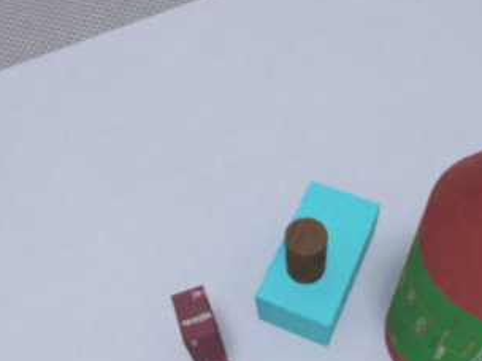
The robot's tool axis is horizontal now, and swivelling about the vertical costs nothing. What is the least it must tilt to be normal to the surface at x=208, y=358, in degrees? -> Roughly 0°.
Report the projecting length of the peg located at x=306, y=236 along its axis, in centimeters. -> Roughly 3.0 cm.
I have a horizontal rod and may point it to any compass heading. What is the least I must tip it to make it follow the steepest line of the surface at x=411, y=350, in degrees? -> Roughly 90°.
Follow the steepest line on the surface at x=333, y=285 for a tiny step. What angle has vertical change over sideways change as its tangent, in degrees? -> Roughly 0°.
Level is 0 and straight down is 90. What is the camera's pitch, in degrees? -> Roughly 56°.
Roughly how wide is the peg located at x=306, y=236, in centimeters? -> Roughly 1.9 cm.
